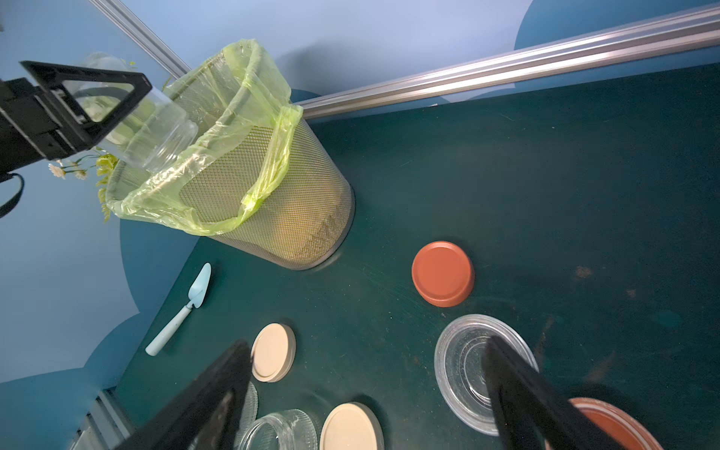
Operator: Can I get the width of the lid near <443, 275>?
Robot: 8.0 centimeters
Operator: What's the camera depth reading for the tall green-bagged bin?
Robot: 30.3 centimeters
